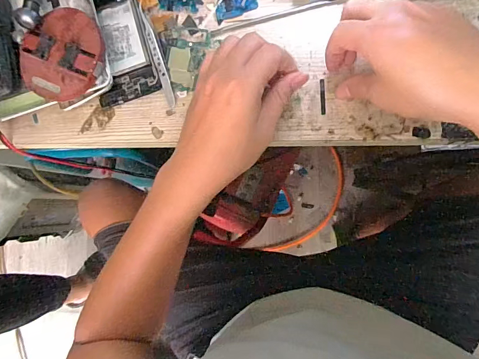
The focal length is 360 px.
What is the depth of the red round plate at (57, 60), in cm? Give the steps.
Edges: (61, 6), (61, 102)
True span: about 10.1 cm
Span in pixels = 102 - 6 = 96 px
Distance = focal length * true span / span in pixels = 360 * 10.1 / 96 = 37.9 cm
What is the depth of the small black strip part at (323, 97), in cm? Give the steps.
Edges: (321, 78), (323, 115)
True span: about 3.7 cm
Span in pixels = sqrt((323 - 321)^2 + (115 - 78)^2) = 37 px
Distance = focal length * true span / span in pixels = 360 * 3.7 / 37 = 36.0 cm
